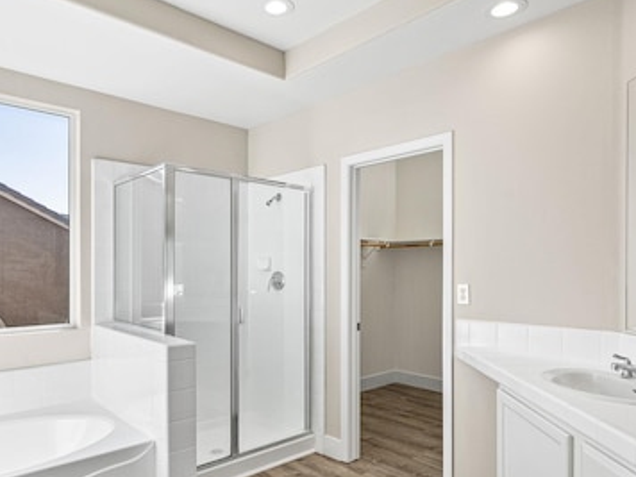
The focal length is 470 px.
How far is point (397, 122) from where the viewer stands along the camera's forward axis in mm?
3070

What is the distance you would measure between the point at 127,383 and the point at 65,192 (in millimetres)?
1369

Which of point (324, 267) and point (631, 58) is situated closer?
point (631, 58)

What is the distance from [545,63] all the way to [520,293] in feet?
3.72

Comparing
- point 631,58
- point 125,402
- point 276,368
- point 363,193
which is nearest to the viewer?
point 631,58

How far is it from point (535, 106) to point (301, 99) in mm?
1571

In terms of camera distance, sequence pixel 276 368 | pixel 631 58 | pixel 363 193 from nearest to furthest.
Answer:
pixel 631 58, pixel 276 368, pixel 363 193

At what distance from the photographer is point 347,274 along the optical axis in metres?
3.34

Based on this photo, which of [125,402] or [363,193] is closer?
[125,402]

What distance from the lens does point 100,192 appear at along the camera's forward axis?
316 cm

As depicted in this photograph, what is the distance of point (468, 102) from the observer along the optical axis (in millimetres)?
2748

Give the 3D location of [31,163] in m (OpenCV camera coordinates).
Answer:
(-1.85, -0.47, 2.97)

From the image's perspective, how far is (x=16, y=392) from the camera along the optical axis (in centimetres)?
268

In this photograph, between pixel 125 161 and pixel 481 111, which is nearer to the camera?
pixel 481 111

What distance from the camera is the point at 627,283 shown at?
2148mm

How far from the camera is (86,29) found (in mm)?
2407

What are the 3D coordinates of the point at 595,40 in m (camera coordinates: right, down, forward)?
(1.25, -0.89, 2.33)

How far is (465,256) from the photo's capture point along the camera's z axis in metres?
2.71

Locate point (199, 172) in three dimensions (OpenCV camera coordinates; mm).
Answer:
(-748, -400, 2938)

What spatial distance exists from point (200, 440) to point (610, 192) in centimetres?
262

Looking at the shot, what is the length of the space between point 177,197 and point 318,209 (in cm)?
108

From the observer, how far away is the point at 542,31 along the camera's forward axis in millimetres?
2501

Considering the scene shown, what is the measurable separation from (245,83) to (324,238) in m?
1.18
